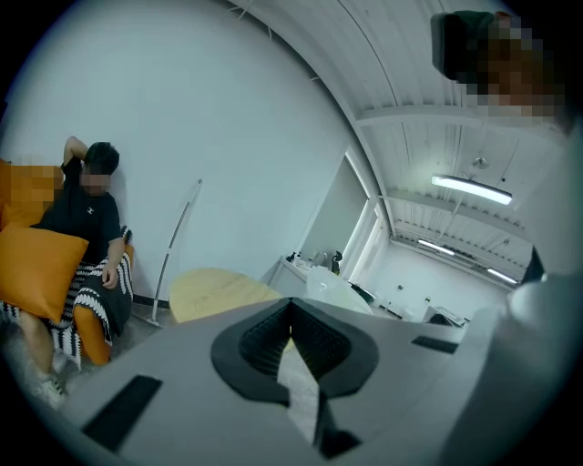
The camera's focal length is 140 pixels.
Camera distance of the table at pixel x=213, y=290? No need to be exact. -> In camera coordinates, the table at pixel x=213, y=290 has a depth of 0.5 metres.
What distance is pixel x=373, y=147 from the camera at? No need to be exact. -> Along the camera's viewing axis, pixel x=373, y=147 is 1.7 metres out.
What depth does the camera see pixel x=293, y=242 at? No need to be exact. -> From where the picture was taken, pixel x=293, y=242 is about 1.5 metres away.
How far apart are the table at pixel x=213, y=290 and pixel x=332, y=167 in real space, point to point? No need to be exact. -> Measured in 3D, the distance from the table at pixel x=213, y=290 to pixel x=332, y=167 is 1.7 metres.
